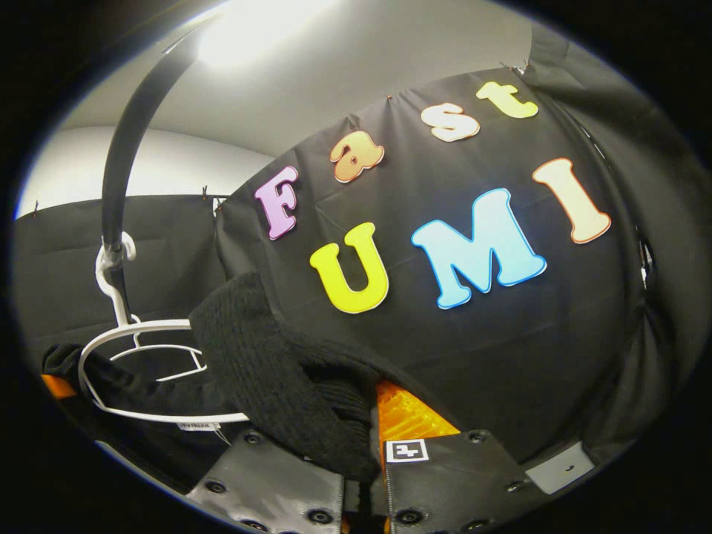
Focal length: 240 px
Pixel 199,231 — depth? A rough figure will do. Don't use digits.
One thousand thirty-five millimetres
Identify the one closer to the camera: pixel 486,389 or pixel 302,246.
Pixel 486,389
pixel 413,322 vs pixel 233,198, which is further away
Pixel 233,198
For my depth test, please say which of pixel 331,325 and pixel 214,195 is the farther object.
Pixel 214,195
Judging from the image, how far is pixel 486,389 from pixel 199,231? A rough figure will do. Don't use digits.
One thousand four hundred forty-seven millimetres
